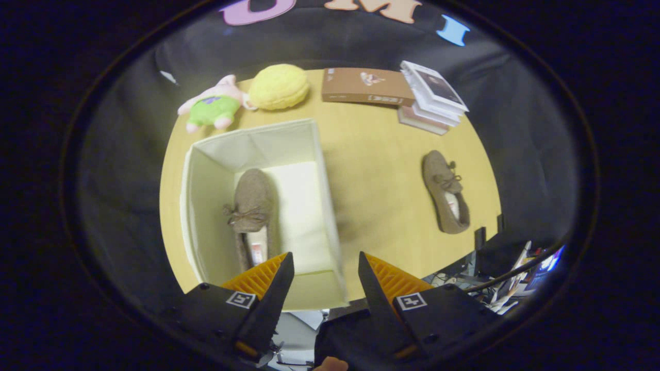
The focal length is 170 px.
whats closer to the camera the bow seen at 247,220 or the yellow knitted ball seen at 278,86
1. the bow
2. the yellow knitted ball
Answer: 1. the bow
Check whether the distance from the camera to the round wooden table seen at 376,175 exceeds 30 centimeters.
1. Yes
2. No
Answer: 1. Yes
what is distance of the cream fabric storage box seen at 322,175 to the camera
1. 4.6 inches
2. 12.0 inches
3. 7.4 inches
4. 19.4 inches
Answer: 3. 7.4 inches
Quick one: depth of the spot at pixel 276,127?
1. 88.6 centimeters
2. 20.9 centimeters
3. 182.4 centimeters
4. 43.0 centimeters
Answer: 2. 20.9 centimeters
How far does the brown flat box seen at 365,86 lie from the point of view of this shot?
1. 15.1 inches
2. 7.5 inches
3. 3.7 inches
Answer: 1. 15.1 inches
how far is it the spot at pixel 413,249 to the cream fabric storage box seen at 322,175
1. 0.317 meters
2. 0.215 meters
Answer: 1. 0.317 meters
